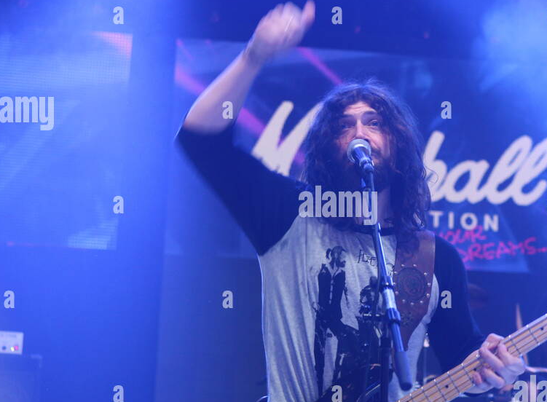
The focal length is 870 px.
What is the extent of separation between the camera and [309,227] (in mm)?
4005

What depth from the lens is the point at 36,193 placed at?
5566mm

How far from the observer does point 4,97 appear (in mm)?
5640

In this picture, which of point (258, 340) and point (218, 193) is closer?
point (218, 193)

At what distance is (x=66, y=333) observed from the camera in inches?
215

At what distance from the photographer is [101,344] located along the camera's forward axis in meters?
5.46

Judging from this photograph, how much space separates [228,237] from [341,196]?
158cm

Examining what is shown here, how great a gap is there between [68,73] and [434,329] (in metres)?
3.03

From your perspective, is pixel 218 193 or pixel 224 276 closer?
pixel 218 193

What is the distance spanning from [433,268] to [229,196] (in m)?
0.99

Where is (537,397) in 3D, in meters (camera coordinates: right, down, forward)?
(1.50, 1.12, 4.81)

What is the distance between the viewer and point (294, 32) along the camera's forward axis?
5195mm

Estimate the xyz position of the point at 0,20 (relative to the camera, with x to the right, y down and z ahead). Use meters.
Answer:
(-1.73, -1.14, 5.75)

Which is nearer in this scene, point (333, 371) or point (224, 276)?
point (333, 371)

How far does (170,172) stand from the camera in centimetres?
561

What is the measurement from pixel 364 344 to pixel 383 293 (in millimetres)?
743

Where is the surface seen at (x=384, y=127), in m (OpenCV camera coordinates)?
(0.58, -0.38, 4.53)

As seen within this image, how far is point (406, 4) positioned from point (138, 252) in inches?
93.6

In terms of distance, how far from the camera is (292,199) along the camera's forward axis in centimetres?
406

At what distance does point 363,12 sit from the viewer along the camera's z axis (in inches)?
225

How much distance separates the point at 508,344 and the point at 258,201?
1309mm
